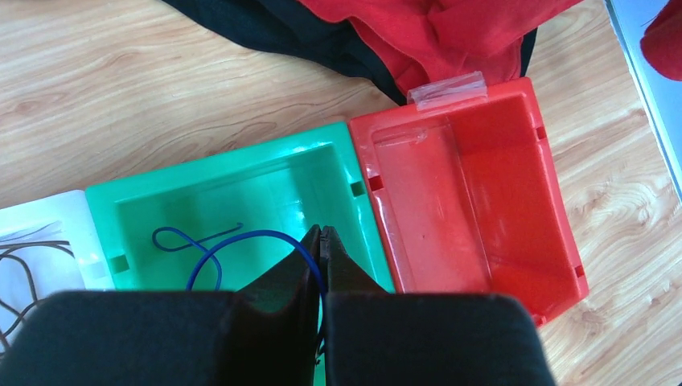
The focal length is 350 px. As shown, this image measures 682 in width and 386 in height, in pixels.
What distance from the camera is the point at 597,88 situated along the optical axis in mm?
324

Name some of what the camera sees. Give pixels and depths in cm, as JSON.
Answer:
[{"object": "red bin", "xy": [515, 201], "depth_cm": 23.5}, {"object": "green bin", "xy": [217, 165], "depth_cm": 15.7}]

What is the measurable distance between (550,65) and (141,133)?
1.119ft

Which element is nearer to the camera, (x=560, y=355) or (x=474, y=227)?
(x=474, y=227)

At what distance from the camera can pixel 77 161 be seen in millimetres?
212

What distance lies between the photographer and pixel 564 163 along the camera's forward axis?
0.31 metres

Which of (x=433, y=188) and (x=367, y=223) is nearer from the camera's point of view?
(x=367, y=223)

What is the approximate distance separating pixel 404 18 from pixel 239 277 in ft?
0.69

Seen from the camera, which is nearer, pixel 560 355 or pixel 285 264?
pixel 285 264

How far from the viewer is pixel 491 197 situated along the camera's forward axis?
0.26 meters

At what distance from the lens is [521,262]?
247 millimetres

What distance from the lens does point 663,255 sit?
337mm

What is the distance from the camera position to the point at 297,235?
242mm

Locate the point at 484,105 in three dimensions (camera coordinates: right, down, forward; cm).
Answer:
(8.3, -4.8, 19.6)

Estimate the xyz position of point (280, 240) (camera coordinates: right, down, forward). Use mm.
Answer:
(-40, 34, 239)

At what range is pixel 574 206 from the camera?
0.31m

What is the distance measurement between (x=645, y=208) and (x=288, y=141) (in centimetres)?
36.6

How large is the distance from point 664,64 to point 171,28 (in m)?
0.30
